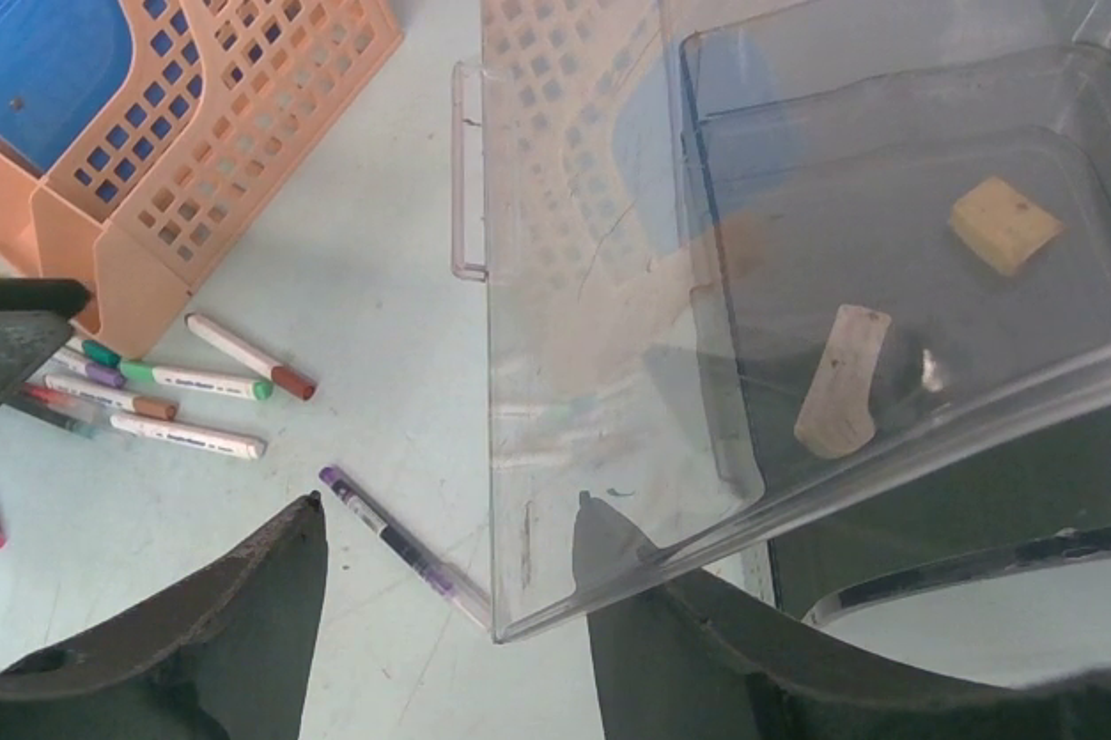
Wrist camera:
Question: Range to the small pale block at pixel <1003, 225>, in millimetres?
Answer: Its depth is about 282 mm.

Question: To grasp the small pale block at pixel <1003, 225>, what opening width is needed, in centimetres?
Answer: Close to 3.2 cm.

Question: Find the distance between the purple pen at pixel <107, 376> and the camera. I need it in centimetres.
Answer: Estimated at 54.4 cm.

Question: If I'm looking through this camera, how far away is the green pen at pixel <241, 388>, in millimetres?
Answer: 504 mm, roughly.

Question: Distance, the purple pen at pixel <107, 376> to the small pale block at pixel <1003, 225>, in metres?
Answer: Around 0.527 m, point to point.

